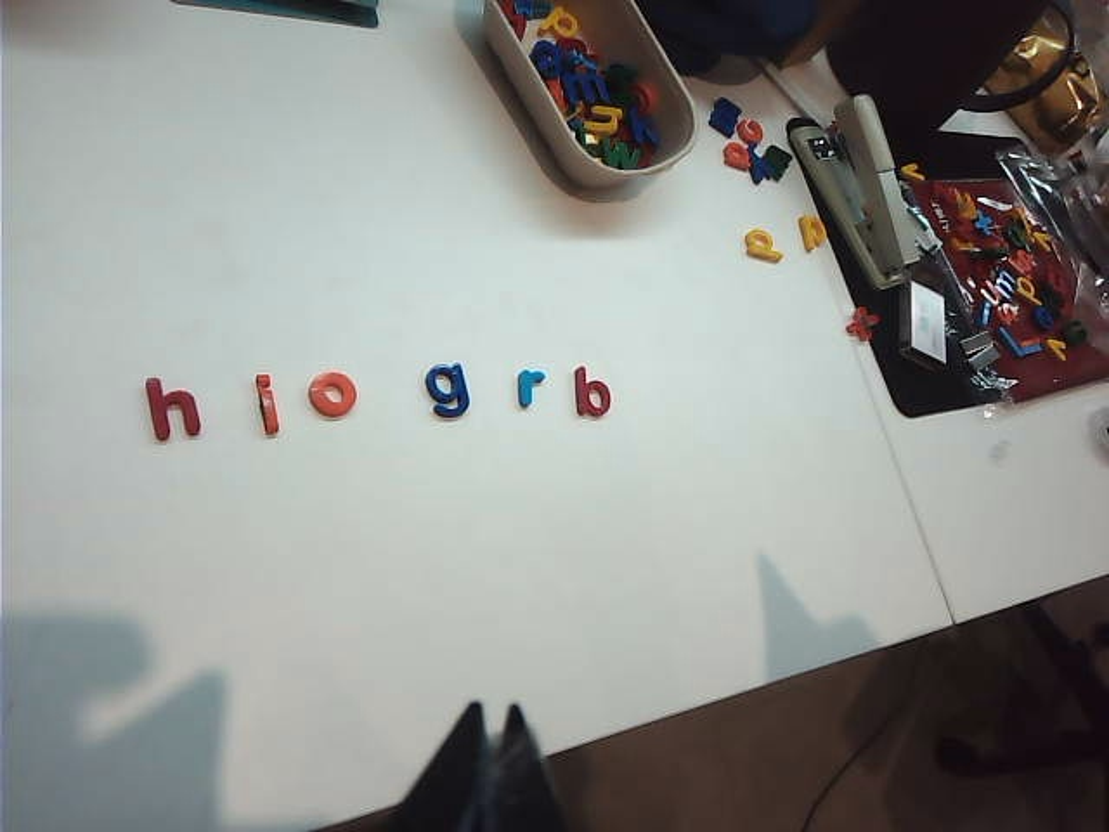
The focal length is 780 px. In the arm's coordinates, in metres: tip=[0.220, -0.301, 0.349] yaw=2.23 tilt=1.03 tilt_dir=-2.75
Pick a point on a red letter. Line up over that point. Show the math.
Red letter: at (160, 399)
Where the gripper would land: (250, 790)
Offset right in the image ≈ -0.078 m
Offset up in the image ≈ 0.174 m
Image right, in the arm's axes = (cos(yaw), sin(yaw)) = (cos(2.23), sin(2.23)) = (-0.612, 0.790)
Image up, in the arm's axes = (-sin(yaw), cos(yaw)) = (-0.790, -0.612)
Move = offset right * image right + offset up * image up = -0.078 * (-0.612, 0.790) + 0.174 * (-0.790, -0.612) = (-0.090, -0.168) m
New position = tip + move = (0.220, -0.301) + (-0.090, -0.168) = (0.130, -0.469) m
Distance to move = sqrt((-0.090)^2 + (-0.168)^2) = 0.191 m
Lined up before moving (within 0.02 m)? 0.191 >= 0.02, so no
